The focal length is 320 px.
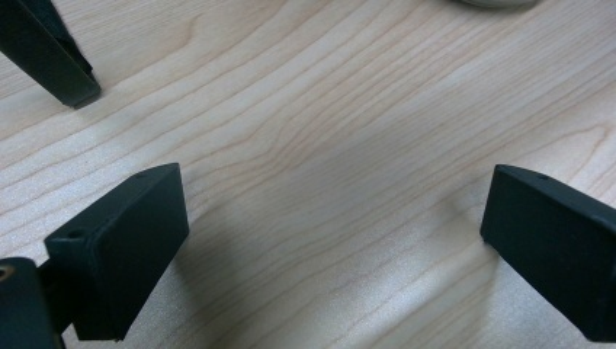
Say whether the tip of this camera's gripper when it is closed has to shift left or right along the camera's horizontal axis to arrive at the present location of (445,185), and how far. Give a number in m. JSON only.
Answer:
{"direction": "right", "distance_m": 0.044}

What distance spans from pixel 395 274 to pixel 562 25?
0.520 ft

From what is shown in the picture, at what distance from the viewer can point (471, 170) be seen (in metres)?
0.13

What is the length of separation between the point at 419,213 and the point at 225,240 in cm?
7.2

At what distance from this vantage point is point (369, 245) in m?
0.11

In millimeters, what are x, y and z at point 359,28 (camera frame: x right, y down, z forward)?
(26, -74, 159)

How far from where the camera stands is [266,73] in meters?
0.15

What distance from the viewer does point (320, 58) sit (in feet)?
0.49

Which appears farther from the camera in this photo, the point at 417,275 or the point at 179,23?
the point at 179,23

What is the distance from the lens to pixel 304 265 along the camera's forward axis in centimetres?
11.1

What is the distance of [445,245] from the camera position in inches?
4.49

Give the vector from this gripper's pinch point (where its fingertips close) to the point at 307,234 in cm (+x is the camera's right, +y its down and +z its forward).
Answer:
(-1.0, 2.0, 0.4)

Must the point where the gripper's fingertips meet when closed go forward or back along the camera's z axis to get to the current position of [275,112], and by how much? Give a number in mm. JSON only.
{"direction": "forward", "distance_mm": 25}

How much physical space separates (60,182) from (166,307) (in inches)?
2.61

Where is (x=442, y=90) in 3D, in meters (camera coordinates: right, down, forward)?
(0.061, -0.038, 0.143)

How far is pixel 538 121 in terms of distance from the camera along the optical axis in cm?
13.6

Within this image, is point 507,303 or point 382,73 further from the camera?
point 382,73

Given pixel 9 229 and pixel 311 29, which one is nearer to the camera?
pixel 9 229

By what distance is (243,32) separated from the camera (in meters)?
0.16

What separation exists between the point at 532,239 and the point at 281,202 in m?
0.08

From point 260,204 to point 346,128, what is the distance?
4.8 cm

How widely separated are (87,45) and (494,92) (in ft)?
0.64

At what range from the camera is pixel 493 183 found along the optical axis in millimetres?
91

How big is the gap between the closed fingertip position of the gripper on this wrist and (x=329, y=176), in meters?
0.01

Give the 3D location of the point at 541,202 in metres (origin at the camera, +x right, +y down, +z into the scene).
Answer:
(0.055, 0.007, 0.074)
